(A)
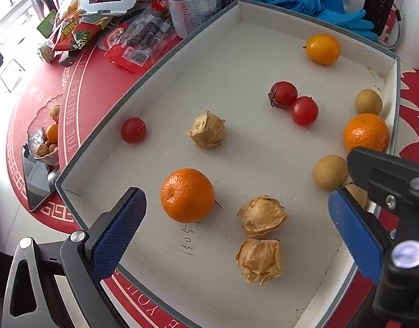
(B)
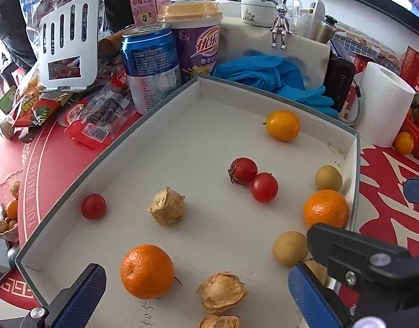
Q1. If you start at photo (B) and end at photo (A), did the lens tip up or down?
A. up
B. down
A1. B

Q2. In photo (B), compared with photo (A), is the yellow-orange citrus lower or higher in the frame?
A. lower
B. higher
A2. A

